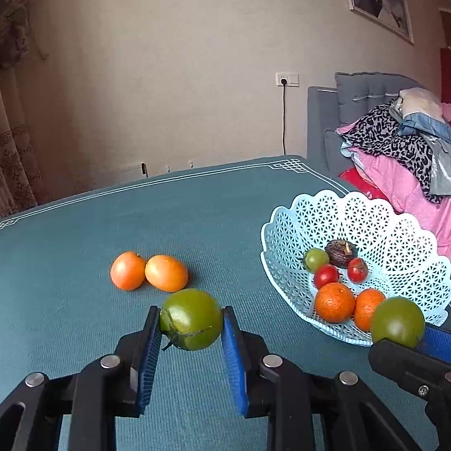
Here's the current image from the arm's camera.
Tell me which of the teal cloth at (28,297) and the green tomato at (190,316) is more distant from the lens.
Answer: the teal cloth
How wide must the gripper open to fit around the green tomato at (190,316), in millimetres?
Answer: 28 millimetres
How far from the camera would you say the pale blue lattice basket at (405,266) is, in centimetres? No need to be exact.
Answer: 21 centimetres
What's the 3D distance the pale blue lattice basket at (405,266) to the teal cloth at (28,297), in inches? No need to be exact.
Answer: 18 inches
